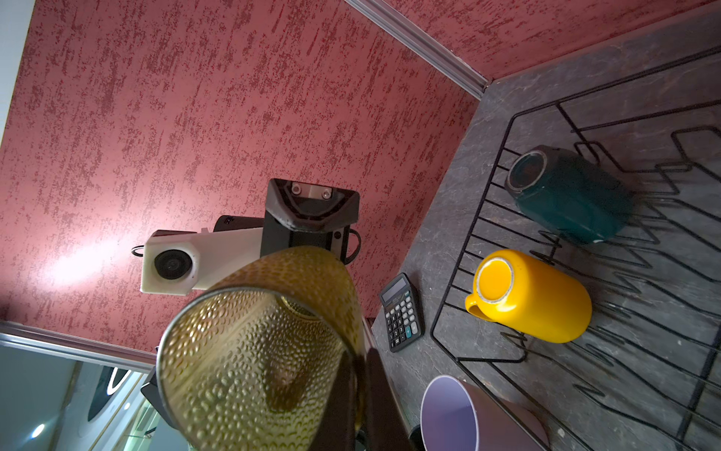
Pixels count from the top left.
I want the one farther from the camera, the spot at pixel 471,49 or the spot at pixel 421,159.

The spot at pixel 421,159.

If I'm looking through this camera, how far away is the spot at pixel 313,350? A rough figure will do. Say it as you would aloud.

Fourteen centimetres.

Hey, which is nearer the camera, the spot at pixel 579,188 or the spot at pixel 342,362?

The spot at pixel 342,362.

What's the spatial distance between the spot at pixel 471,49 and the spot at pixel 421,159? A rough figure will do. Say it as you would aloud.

Twenty-seven centimetres.

